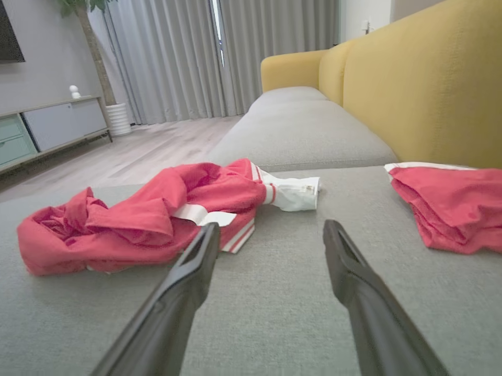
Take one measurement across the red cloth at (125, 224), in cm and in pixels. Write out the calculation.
Real size ≈ 25.5 cm
Edge pixels: (20, 251), (265, 190)
Size in the image = √((265 - 20)² + (251 - 190)²) = 252 px
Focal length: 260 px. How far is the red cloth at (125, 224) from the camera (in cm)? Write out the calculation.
Depth = focal length × real size / size in the image = 260 × 25.5 / 252 = 26.3 cm
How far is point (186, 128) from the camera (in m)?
3.126
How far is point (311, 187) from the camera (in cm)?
30.3
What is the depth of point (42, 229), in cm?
25.2
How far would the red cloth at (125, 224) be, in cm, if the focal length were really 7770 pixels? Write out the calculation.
Depth = focal length × real size / size in the image = 7770 × 25.5 / 252 = 786.2 cm
